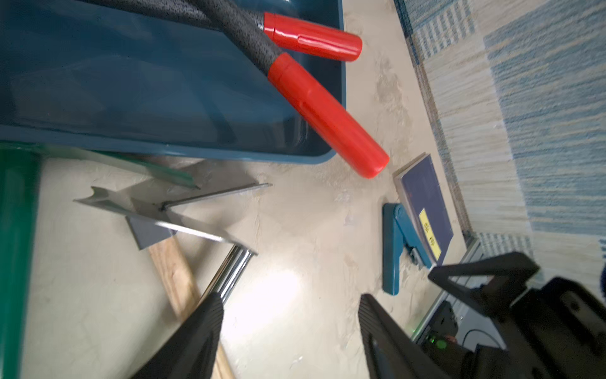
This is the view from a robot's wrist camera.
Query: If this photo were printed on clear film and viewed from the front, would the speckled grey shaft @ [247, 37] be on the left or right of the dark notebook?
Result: left
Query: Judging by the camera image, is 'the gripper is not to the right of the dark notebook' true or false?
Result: true
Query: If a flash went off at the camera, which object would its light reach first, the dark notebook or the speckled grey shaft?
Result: the speckled grey shaft
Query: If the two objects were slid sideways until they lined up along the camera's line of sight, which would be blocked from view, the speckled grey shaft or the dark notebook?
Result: the dark notebook
